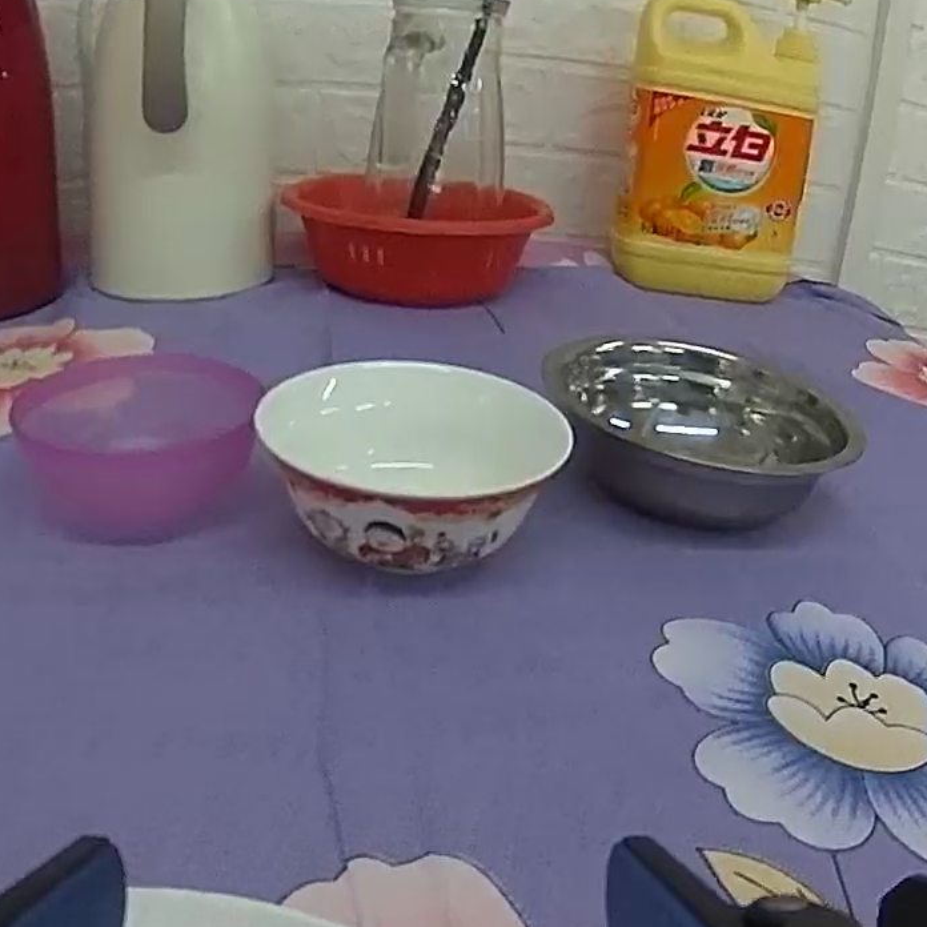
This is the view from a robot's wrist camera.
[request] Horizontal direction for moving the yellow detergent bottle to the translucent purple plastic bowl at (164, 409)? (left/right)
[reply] Left.
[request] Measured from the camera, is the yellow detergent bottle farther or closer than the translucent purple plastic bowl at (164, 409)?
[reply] Farther.
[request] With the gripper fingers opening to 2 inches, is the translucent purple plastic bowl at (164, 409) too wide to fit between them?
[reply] Yes.
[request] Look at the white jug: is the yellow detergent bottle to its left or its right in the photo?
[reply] Right.
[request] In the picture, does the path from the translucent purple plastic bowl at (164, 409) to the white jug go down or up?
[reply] Up.
